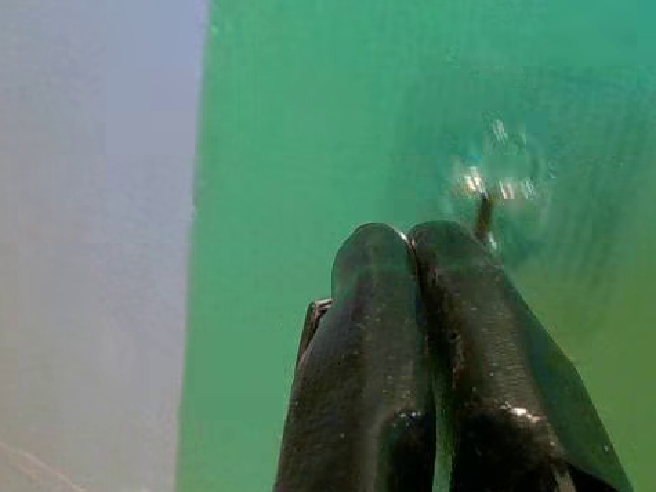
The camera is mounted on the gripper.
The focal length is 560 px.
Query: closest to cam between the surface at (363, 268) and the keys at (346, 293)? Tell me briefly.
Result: I can't find the keys in this picture.
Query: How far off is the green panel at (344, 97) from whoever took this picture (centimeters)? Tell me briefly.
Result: Seen from the camera, the green panel at (344, 97) lies at a depth of 14.4 cm.
